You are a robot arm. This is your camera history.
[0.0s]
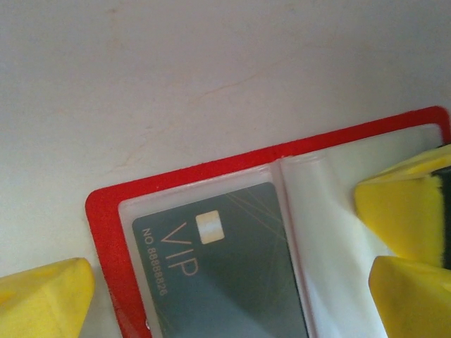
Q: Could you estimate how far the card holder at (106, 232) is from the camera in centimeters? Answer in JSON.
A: {"value_cm": 10.4}
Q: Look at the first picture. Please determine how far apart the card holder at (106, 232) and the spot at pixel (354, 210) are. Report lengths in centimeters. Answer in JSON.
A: {"value_cm": 10.3}
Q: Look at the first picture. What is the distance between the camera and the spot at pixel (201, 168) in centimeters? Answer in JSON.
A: {"value_cm": 11.0}
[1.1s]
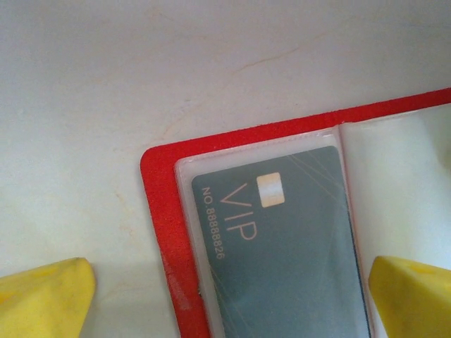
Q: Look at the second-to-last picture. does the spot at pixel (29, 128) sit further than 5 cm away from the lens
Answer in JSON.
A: {"value": true}
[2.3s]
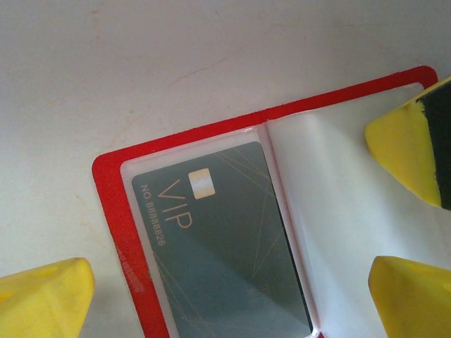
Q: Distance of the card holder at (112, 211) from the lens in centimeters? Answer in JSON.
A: {"value_cm": 11.8}
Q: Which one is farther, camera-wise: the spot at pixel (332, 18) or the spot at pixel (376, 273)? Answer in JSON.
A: {"value": "spot at pixel (332, 18)"}
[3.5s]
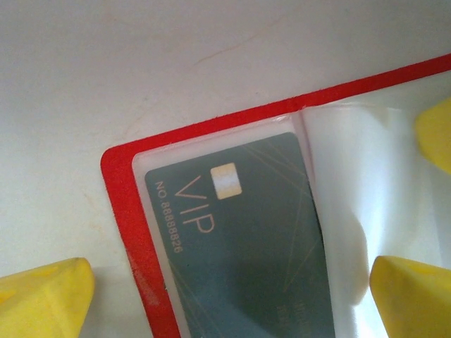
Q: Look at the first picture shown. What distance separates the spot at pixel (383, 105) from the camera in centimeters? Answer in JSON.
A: {"value_cm": 12.6}
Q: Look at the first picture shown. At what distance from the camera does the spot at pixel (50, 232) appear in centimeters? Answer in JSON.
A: {"value_cm": 10.2}
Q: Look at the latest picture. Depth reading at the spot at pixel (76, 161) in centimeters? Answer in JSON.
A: {"value_cm": 10.4}
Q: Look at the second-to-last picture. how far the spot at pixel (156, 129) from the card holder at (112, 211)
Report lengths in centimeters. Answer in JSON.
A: {"value_cm": 4.0}
